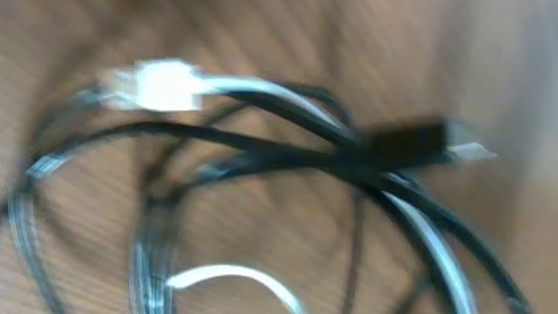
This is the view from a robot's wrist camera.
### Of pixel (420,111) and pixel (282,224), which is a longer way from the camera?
pixel (420,111)

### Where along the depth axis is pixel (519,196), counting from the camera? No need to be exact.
17 inches

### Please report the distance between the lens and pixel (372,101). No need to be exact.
11 inches

